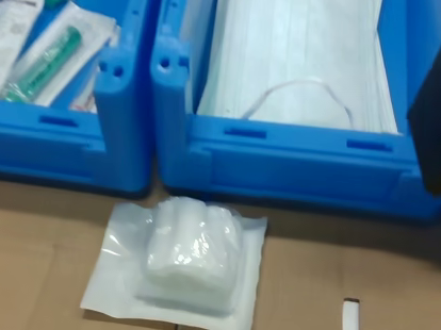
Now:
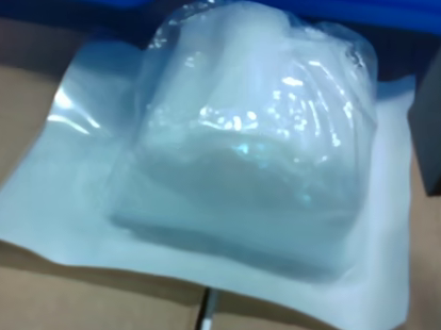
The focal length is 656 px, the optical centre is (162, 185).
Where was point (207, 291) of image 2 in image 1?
[176, 325]
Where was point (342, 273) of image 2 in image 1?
[229, 313]
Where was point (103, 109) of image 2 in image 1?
[126, 243]
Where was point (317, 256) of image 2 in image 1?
[218, 308]
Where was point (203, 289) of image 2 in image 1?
[174, 324]
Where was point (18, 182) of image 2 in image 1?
[93, 282]
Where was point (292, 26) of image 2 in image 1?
[205, 210]
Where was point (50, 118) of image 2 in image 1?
[102, 249]
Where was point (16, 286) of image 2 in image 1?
[99, 328]
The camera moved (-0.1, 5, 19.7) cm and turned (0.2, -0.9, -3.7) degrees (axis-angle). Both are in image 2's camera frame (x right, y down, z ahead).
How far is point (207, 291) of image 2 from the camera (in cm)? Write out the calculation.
In image 1: (176, 325)
Lens distortion: small
Corrected for the turn = (176, 325) rotated by (-0.2, 0.9, 3.7) degrees = (177, 328)
Shift in y = 328 - 291 = 37 px
Pixels from centre = 328 - 185 = 143 px
Depth = (focal length * move down - pixels from centre * move ahead) / shift = (656 * 5 - 143 * 19.7) / 37 = (3280 - 2817.1) / 37 = 462.9 / 37 = 12.5 cm
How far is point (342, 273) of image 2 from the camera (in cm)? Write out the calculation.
In image 1: (229, 313)
Lens distortion: small
Corrected for the turn = (229, 313) rotated by (-0.2, 0.9, 3.7) degrees = (231, 320)
Shift in x = 231 - 342 = -111 px
Pixels from centre = 231 - 162 = 69 px
Depth = (focal length * move right - pixels from centre * move ahead) / shift = (656 * (-0.1) - 69 * 19.7) / (-111) = (-65.6 - 1359.3) / (-111) = -1424.9 / (-111) = 12.8 cm
